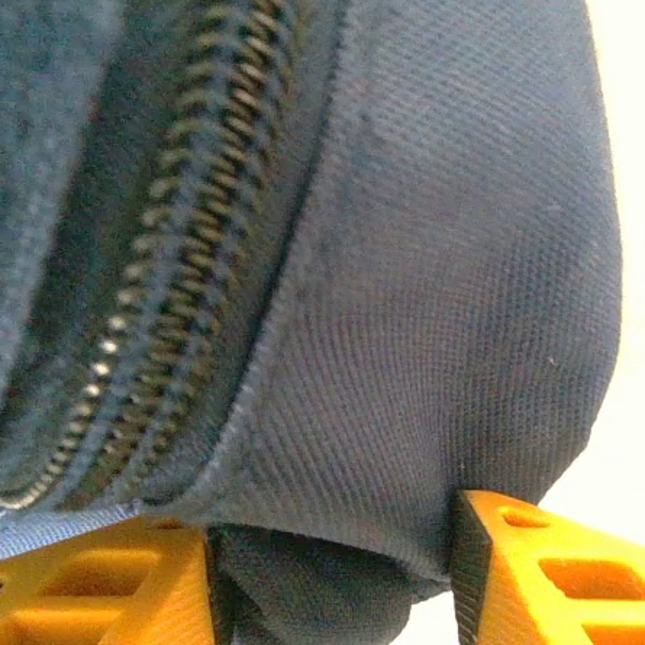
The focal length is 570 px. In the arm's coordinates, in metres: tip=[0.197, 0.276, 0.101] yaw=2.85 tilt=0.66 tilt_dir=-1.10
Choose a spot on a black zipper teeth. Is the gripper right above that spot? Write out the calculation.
Black zipper teeth: pixel (236, 77)
Going straight down, the gripper lands at: (348, 519)
Error right in the image ≈ 0.010 m (measured in the arm's xy plane; from this camera angle, the point appears left of the landing spot)
Error up in the image ≈ 0.056 m
Image right, in the arm's axes = (cos(yaw), sin(yaw)) = (cos(2.85), sin(2.85)) = (-0.958, 0.287)
Image up, in the arm's axes = (-sin(yaw), cos(yaw)) = (-0.287, -0.958)
Move = error right * image right + error up * image up = 0.010 * (-0.958, 0.287) + 0.056 * (-0.287, -0.958) = (-0.026, -0.051) m
New position = tip + move = (0.197, 0.276) + (-0.026, -0.051) = (0.171, 0.225) m
Distance to move = sqrt((-0.026)^2 + (-0.051)^2) = 0.057 m
Lined up (within 0.02 m)? 0.057 >= 0.02, so no
